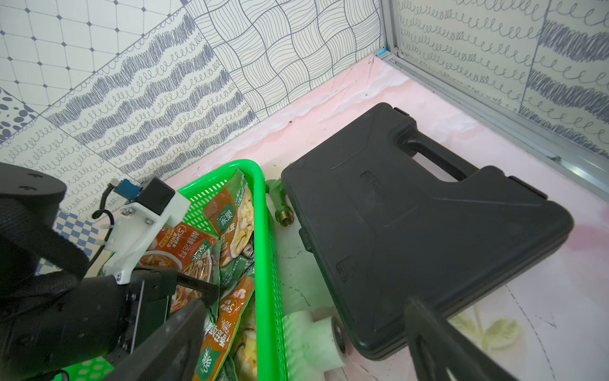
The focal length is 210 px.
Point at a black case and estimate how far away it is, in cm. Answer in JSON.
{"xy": [428, 230], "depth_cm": 18.4}
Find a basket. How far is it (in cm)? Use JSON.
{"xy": [270, 264], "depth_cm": 20.0}
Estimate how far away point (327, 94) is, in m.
0.512
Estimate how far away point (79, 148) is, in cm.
55.2
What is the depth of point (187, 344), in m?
0.082
